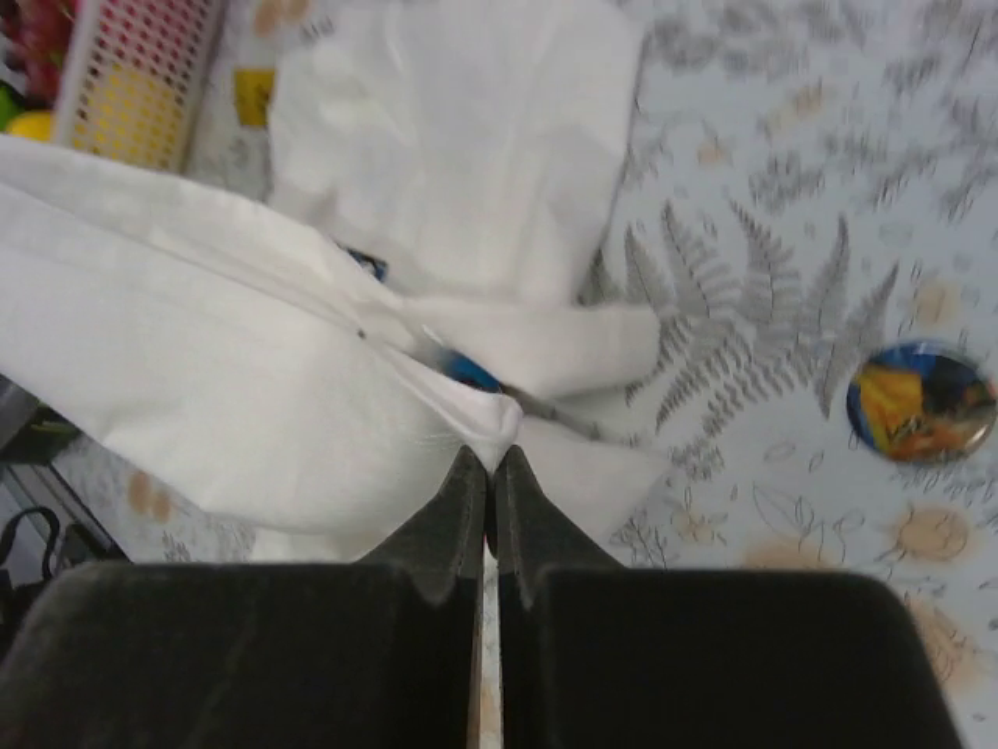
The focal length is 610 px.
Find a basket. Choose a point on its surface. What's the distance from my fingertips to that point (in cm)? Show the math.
Where the fingertips would meet: pixel (493, 460), depth ~ 14.9 cm
Basket: pixel (141, 53), depth ~ 45.8 cm
Forward = object depth - fingertip depth = 45.8 - 14.9 = 30.9 cm
Right of the fingertips ~ -27.0 cm
Down from the fingertips ~ -26.7 cm
Total distance = sqrt(forward**2 + right**2 + down**2) = sqrt(30.9**2 + (-27.0)**2 + (-26.7)**2) = 49.0 cm
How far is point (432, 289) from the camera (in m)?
0.334
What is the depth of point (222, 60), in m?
0.511
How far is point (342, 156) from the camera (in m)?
0.384
